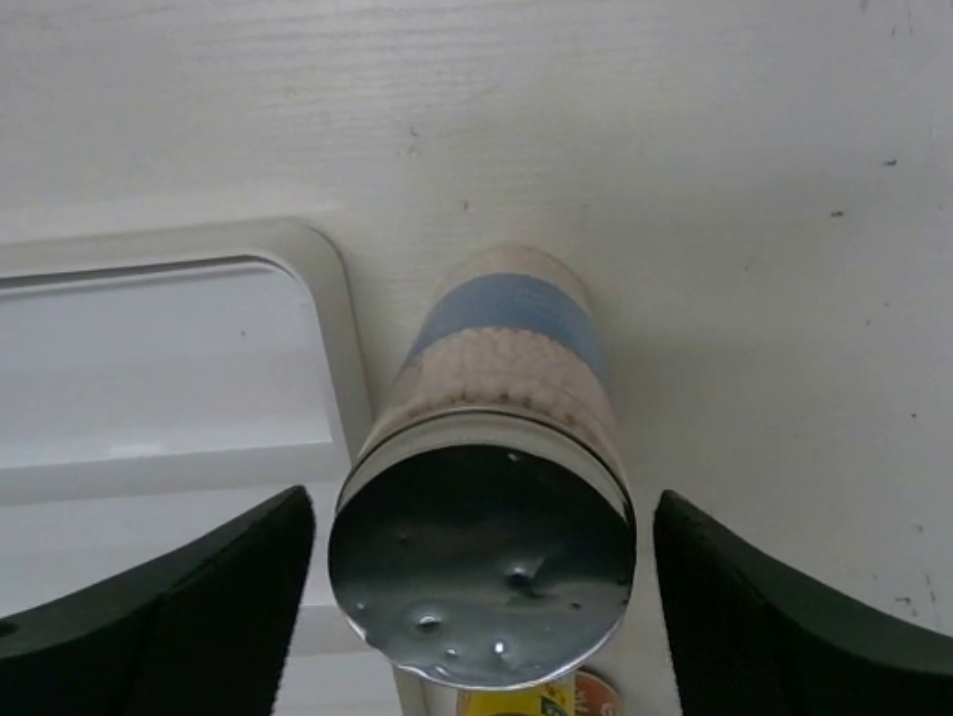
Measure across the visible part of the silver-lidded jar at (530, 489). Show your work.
Real size ~ 5.3 cm
Endpoints: (382, 417), (633, 540)
Size in pixels = sqrt((633 - 382)**2 + (540 - 417)**2) = 280 px
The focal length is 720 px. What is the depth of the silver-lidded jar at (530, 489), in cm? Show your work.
Depth = focal length * real size / size in pixels = 720 * 5.3 / 280 = 13.6 cm
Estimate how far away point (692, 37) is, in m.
0.223
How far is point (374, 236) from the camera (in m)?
0.252
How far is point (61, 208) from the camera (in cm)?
25.0
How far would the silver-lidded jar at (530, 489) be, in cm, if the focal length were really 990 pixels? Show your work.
Depth = focal length * real size / size in pixels = 990 * 5.3 / 280 = 18.7 cm
